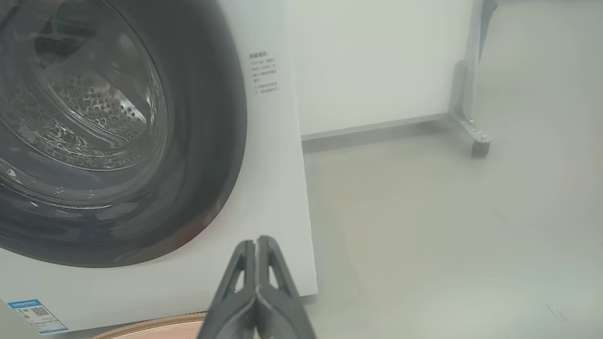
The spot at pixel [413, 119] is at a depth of 1.119 metres.
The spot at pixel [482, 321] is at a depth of 0.543 metres.
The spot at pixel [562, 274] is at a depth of 0.615 metres.
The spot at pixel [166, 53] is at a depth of 0.323 metres.
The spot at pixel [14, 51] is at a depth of 0.356 metres.
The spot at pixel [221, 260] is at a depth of 0.513 metres.
